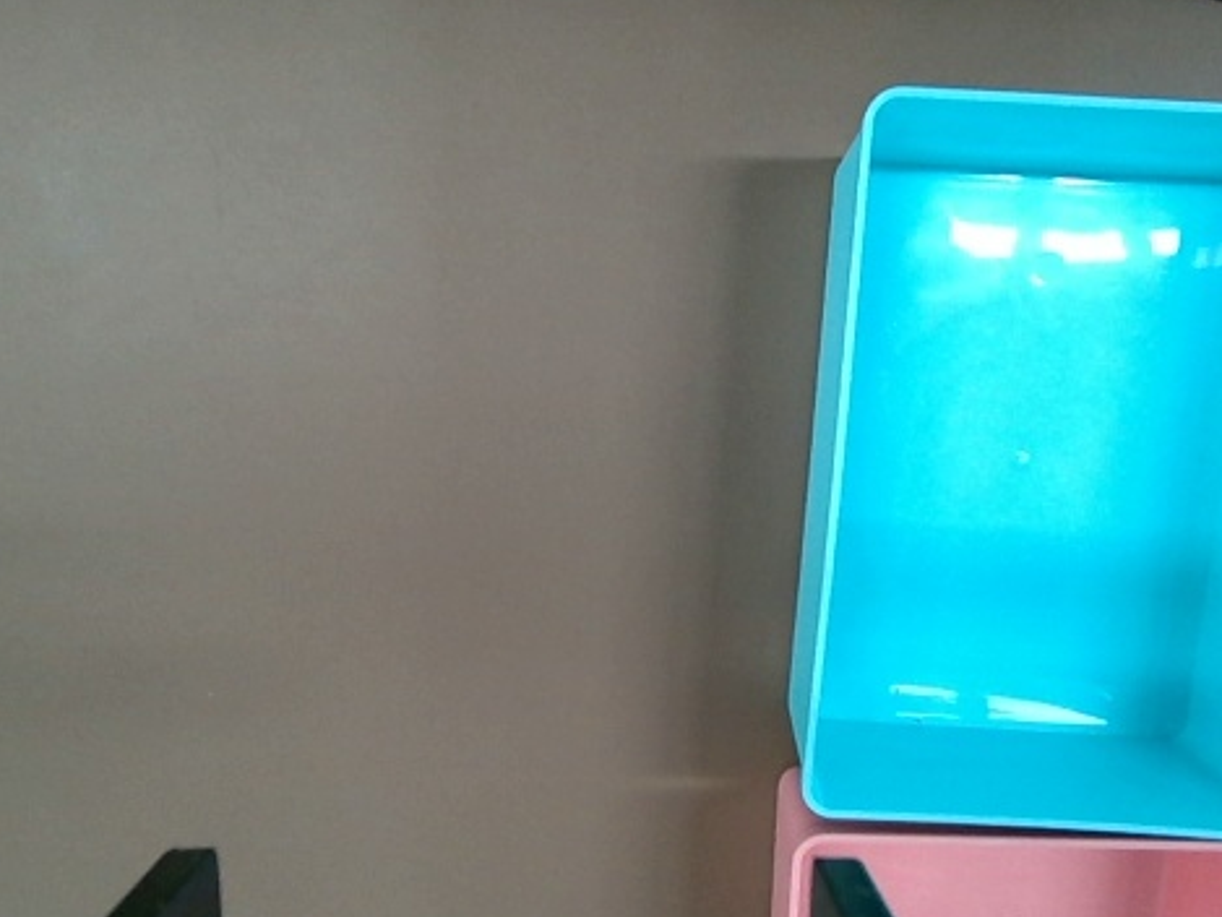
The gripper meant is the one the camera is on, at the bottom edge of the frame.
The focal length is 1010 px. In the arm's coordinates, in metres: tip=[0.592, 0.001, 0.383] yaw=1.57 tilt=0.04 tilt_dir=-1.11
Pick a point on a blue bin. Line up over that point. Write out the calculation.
Blue bin: pixel (824, 483)
Where the gripper would land: (591, 527)
Error right in the picture ≈ 0.109 m
Error up in the picture ≈ 0.031 m
Picture right, in the arm's axes = (cos(yaw), sin(yaw)) = (cos(1.57), sin(1.57)) = (0.001, 1.000)
Picture up, in the arm's axes = (-sin(yaw), cos(yaw)) = (-1.000, 0.001)
Move = error right × picture right + error up × picture up = 0.109 × (0.001, 1.000) + 0.031 × (-1.000, 0.001) = (-0.031, 0.109) m
New position = tip + move = (0.592, 0.001) + (-0.031, 0.109) = (0.561, 0.110) m
Distance to move = √((-0.031)² + 0.109²) = 0.113 m
Lined up before moving (within 0.02 m)? 0.113 ≥ 0.02, so no
